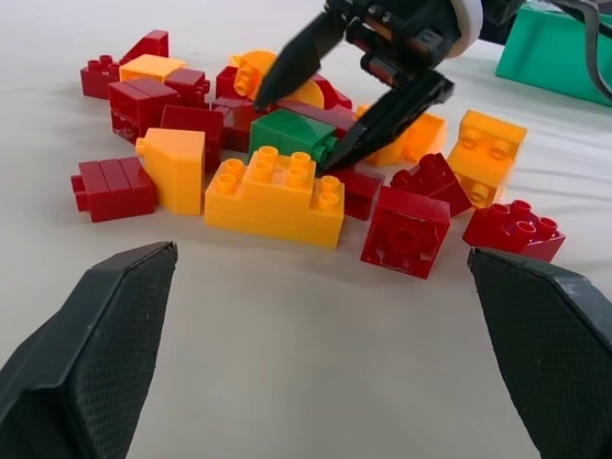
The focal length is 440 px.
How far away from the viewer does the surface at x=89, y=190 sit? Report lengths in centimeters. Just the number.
18.5
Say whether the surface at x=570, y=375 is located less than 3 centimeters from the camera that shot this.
no
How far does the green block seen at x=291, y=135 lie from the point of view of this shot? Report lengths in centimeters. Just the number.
22.4
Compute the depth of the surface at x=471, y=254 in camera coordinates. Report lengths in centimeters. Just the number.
10.6
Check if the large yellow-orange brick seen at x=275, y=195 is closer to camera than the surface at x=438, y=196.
yes
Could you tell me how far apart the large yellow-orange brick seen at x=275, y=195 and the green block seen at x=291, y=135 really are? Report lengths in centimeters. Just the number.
4.5
